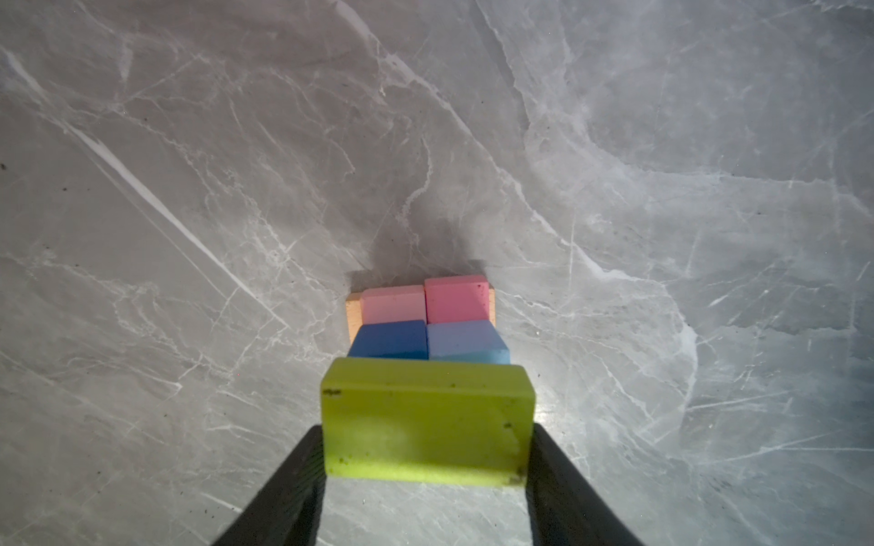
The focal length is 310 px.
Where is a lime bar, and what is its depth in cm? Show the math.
Location: (432, 422)
Opposite edges: (321, 416), (532, 426)
Apparent size = sqrt((532 - 321)^2 + (426 - 416)^2) = 211 px
Physical size: about 6.0 cm
Depth = focal length * physical size / apparent size = 310 * 6.0 / 211 = 8.8 cm
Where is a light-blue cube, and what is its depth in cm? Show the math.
Location: (459, 342)
Opposite edges: (428, 342), (503, 342)
Apparent size = 503 - 428 = 75 px
Physical size: about 2.9 cm
Depth = focal length * physical size / apparent size = 310 * 2.9 / 75 = 12.0 cm
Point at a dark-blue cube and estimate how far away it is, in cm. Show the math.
Location: (389, 340)
Opposite edges: (354, 340), (427, 340)
Apparent size = 427 - 354 = 73 px
Physical size: about 3.0 cm
Depth = focal length * physical size / apparent size = 310 * 3.0 / 73 = 12.7 cm
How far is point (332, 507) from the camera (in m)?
0.190
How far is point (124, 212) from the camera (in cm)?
15.4
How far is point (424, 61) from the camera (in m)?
0.147
